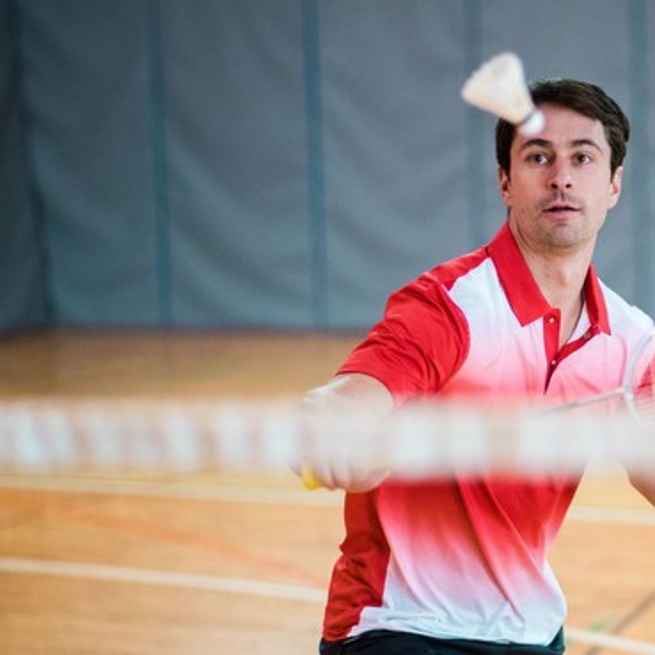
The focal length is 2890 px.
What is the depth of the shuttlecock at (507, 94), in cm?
445.7
